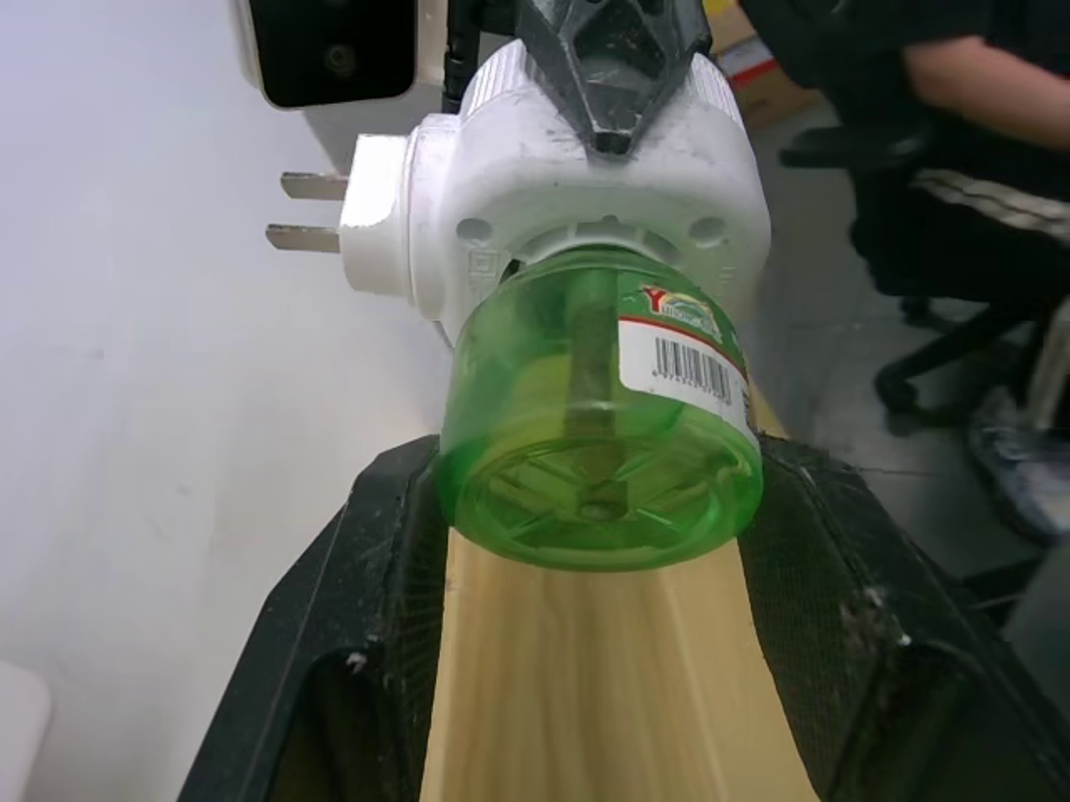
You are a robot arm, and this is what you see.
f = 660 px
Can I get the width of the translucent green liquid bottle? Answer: roughly 3.8 cm
